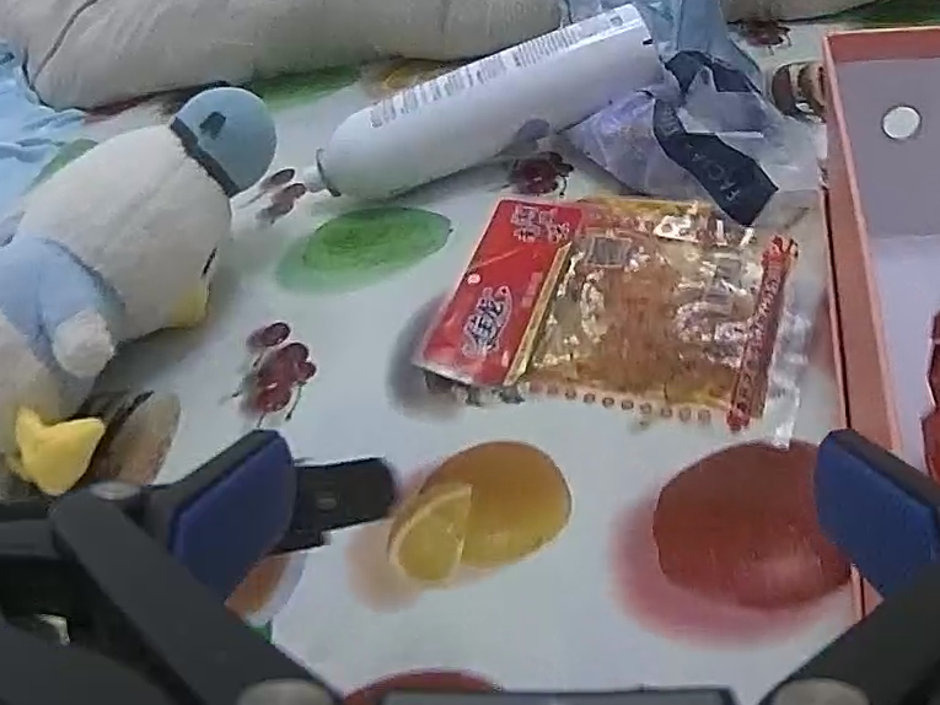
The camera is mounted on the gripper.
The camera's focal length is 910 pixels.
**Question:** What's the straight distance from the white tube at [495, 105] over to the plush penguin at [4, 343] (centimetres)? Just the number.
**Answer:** 31.0

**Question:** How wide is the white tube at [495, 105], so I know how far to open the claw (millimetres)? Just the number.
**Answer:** 58

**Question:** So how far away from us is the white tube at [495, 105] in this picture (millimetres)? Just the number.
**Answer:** 542

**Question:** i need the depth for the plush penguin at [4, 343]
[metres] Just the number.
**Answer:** 0.372

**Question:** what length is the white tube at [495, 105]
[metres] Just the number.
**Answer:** 0.220

